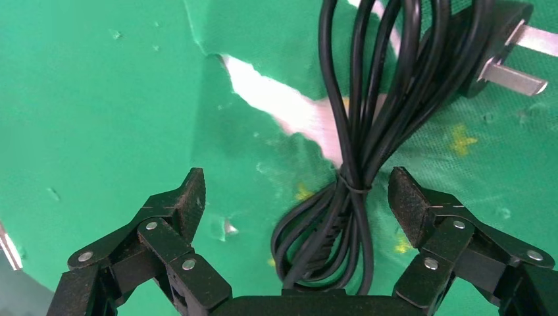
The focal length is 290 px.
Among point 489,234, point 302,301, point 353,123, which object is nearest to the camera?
point 302,301

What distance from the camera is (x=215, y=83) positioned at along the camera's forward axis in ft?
0.611

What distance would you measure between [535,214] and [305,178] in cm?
12.9

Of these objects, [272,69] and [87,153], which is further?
[87,153]

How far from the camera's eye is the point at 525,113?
138 mm

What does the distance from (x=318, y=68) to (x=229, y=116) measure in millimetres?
67

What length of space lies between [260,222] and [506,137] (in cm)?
16.1

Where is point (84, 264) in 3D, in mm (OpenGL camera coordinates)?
(-62, -33, -90)

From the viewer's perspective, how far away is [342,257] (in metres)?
0.188

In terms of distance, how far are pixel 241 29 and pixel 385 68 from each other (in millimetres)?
85

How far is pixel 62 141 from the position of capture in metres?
0.256

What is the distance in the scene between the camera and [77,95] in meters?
0.229

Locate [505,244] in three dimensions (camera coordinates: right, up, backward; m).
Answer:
(0.077, -0.028, -0.097)

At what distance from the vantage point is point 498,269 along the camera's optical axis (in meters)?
0.096

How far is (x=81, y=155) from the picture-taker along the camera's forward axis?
0.254m

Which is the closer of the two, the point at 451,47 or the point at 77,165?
the point at 451,47

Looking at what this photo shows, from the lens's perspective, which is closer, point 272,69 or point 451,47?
point 451,47

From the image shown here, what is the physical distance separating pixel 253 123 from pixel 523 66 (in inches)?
5.64

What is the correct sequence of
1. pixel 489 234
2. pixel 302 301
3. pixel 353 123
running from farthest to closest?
pixel 353 123 → pixel 489 234 → pixel 302 301

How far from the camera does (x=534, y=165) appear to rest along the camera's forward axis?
145mm

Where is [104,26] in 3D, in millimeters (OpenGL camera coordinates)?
(-122, 94, -196)

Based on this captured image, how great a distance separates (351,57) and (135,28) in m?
0.145

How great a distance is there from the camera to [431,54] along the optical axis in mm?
121
